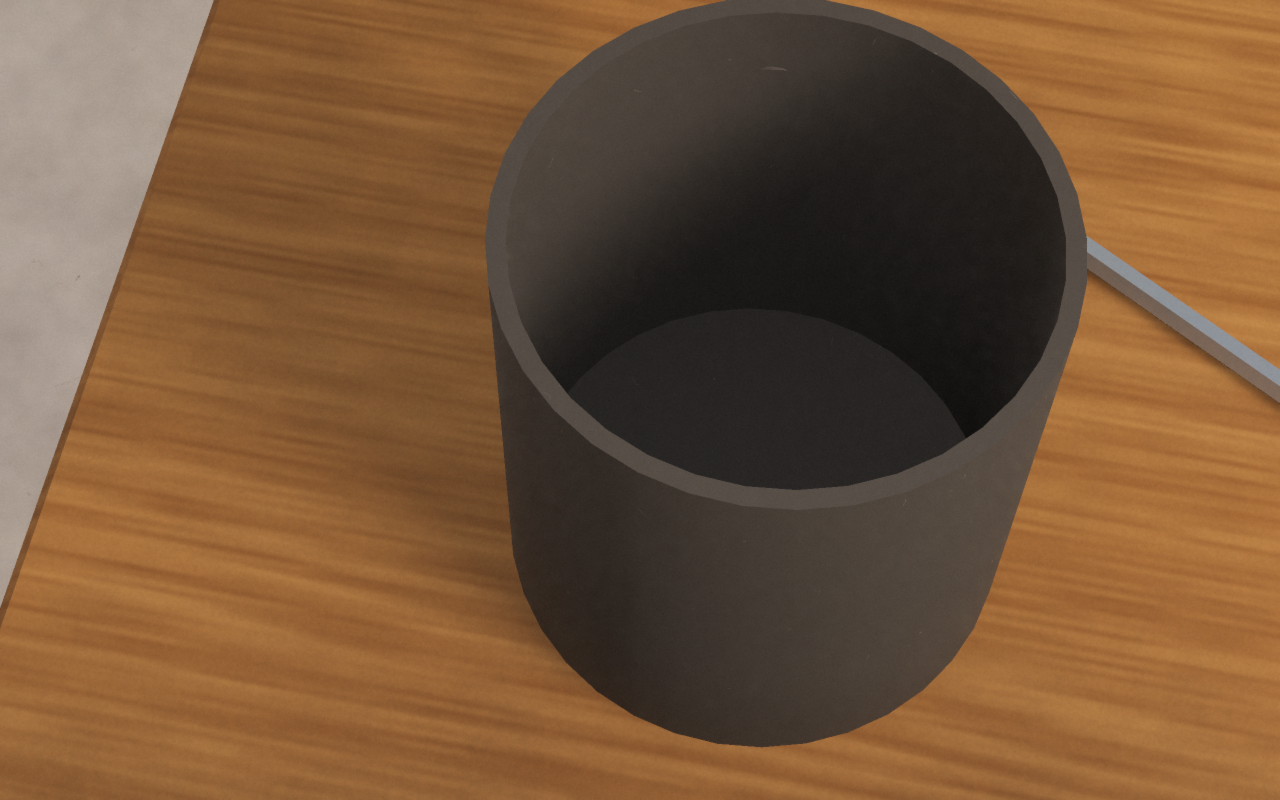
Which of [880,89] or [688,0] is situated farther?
[688,0]

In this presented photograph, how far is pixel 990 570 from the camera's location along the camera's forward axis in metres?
0.395

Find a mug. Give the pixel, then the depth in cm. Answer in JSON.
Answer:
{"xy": [776, 340], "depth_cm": 44.2}

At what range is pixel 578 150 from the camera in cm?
37.5

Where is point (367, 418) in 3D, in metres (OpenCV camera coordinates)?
(-0.049, 0.003, 0.439)

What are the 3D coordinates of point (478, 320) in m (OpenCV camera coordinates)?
(-0.030, -0.015, 0.449)

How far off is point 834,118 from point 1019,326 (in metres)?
0.045

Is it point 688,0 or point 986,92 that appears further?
point 688,0

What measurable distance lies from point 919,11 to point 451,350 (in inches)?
4.70

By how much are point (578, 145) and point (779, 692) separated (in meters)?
0.093

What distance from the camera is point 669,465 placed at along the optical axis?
0.331 meters

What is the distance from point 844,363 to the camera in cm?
44.0

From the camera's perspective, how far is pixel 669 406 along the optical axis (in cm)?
43.6

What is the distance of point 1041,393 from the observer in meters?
0.337

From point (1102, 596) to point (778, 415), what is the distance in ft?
0.214

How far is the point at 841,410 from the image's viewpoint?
1.430 feet

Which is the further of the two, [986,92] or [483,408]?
[483,408]

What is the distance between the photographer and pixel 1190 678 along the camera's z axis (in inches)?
16.38
